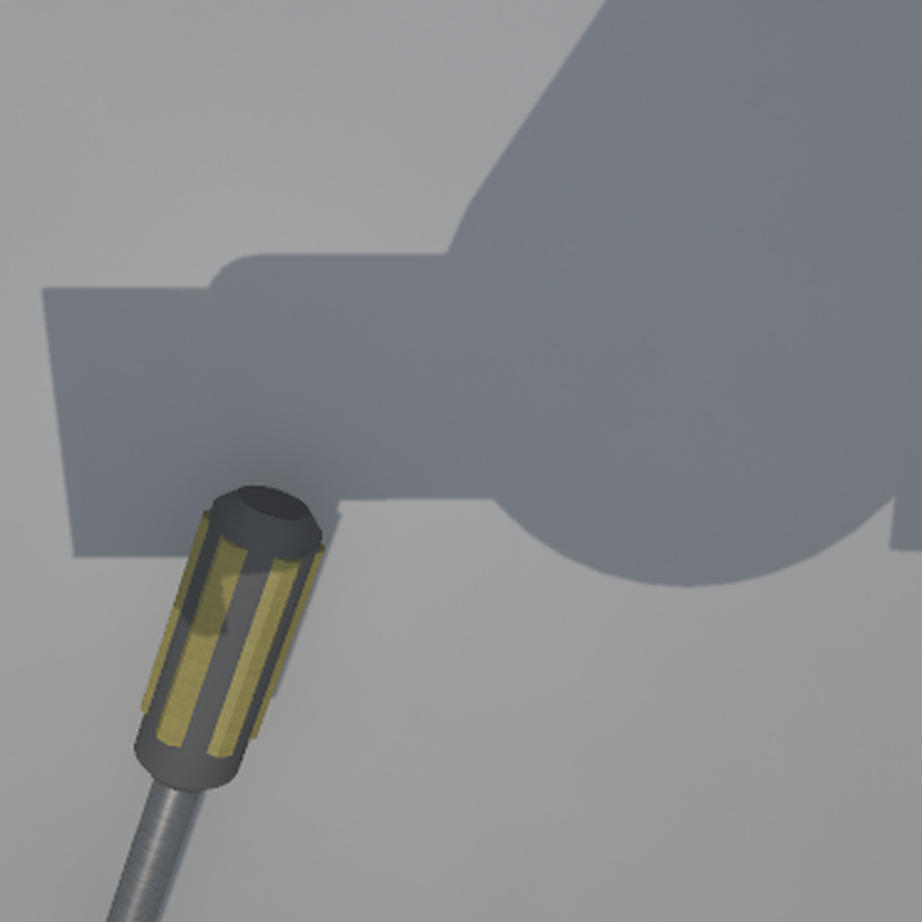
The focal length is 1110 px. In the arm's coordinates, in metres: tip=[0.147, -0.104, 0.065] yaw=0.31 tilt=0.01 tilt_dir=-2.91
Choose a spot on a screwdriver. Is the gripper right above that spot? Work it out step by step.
Screwdriver: at (204, 705)
Where the gripper would land: (466, 615)
Gap right in the picture ≈ -0.040 m
Gap up in the picture ≈ -0.006 m
Picture right, in the arm's axes = (cos(yaw), sin(yaw)) = (cos(0.31), sin(0.31)) = (0.952, 0.305)
Picture up, in the arm's axes = (-sin(yaw), cos(yaw)) = (-0.305, 0.952)
Move = gap right * picture right + gap up * picture up = -0.040 * (0.952, 0.305) + (-0.006) * (-0.305, 0.952) = (-0.036, -0.018) m
Target = tip + move = (0.147, -0.104) + (-0.036, -0.018) = (0.111, -0.122) m
Length of the move = sqrt((-0.036)^2 + (-0.018)^2) = 0.040 m
Lined up (within 0.02 m)? 0.040 >= 0.02, so no
